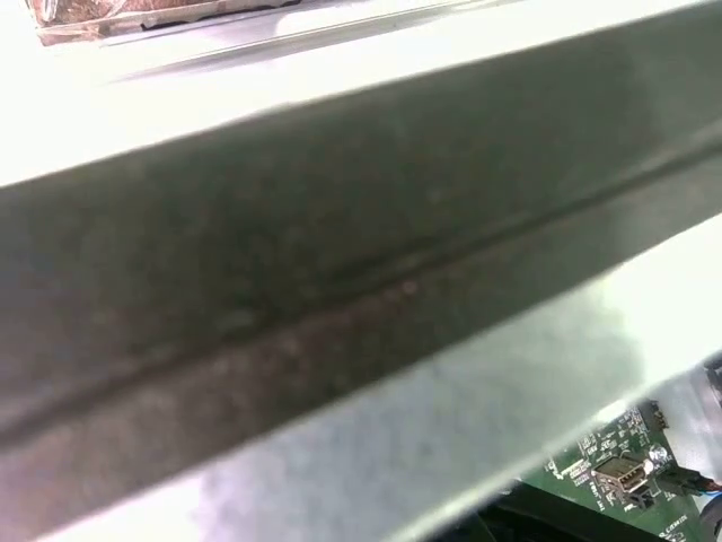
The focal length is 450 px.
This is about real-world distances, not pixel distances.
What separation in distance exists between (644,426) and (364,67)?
21.1cm

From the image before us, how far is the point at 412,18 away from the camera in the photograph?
0.748 ft

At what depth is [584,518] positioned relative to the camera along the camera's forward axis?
105mm

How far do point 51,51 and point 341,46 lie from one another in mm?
124

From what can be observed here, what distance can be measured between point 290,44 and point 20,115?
0.117 metres

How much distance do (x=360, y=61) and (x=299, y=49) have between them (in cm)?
3.0

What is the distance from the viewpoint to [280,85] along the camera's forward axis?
0.207 meters

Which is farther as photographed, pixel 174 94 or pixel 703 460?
pixel 703 460

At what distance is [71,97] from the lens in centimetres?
18.3

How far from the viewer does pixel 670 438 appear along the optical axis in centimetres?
21.6

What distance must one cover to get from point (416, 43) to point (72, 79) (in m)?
0.159

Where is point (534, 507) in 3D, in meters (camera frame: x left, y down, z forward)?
(-0.044, 0.058, 0.112)

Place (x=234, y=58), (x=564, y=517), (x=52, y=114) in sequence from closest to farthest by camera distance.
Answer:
(x=564, y=517)
(x=52, y=114)
(x=234, y=58)

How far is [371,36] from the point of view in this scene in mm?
221

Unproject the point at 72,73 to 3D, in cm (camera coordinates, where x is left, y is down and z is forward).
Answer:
(11.9, -8.4, 18.4)

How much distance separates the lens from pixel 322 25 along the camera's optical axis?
21.5 centimetres

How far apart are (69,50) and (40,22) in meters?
0.012

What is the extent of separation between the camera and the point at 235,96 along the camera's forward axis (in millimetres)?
201

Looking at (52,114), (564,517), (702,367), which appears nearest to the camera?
(564,517)

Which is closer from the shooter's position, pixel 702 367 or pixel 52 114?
pixel 52 114

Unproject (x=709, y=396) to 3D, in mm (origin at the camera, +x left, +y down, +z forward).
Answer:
(-178, 61, 225)

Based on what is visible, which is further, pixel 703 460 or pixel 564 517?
pixel 703 460

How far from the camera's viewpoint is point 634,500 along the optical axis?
7.39 inches
